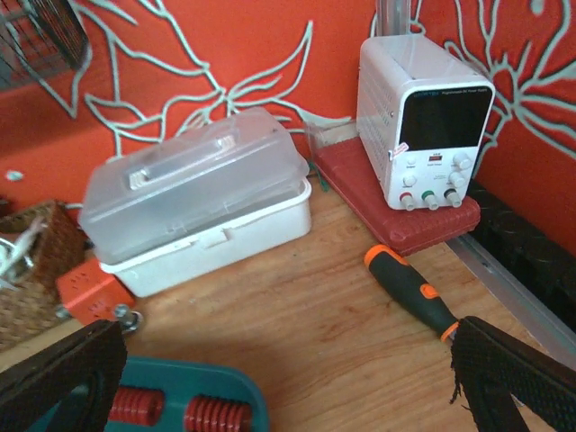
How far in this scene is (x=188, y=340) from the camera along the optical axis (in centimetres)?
39.1

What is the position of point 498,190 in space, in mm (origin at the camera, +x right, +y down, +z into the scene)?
(268, -30, 435)

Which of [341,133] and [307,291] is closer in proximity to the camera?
[307,291]

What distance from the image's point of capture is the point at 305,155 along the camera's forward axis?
609mm

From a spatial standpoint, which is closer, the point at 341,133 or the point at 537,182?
the point at 537,182

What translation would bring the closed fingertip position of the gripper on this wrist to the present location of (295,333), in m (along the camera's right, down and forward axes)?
(0.010, 0.094, 0.275)

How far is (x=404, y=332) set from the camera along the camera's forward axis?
346mm

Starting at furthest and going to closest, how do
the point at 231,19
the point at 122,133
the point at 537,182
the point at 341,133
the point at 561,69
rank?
1. the point at 341,133
2. the point at 122,133
3. the point at 231,19
4. the point at 537,182
5. the point at 561,69

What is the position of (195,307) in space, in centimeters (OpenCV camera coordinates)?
(-10.8, 11.3, 42.3)

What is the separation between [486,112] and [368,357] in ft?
0.857

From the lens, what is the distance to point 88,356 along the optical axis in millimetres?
80

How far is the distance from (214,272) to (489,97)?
1.193ft

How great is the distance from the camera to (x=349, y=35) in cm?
51.1

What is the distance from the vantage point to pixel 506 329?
328mm

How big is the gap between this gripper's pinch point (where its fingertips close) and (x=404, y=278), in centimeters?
28.5

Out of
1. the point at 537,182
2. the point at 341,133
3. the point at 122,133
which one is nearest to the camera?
the point at 537,182

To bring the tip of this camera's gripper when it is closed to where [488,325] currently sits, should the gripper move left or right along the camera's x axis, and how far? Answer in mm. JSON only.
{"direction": "right", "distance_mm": 48}

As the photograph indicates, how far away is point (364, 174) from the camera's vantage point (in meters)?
0.480

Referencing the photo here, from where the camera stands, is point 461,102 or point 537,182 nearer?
point 461,102

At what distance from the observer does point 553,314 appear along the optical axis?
34.6 centimetres

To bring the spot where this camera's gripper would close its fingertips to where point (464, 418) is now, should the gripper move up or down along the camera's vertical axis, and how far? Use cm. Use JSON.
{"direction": "down", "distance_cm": 13.3}

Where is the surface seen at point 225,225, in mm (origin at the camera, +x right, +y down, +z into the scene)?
(-70, 13, 412)

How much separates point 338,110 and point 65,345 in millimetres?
557

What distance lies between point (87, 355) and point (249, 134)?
1.155ft

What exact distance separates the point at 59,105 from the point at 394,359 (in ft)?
1.679

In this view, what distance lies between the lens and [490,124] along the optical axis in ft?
1.344

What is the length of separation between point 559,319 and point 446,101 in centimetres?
24.2
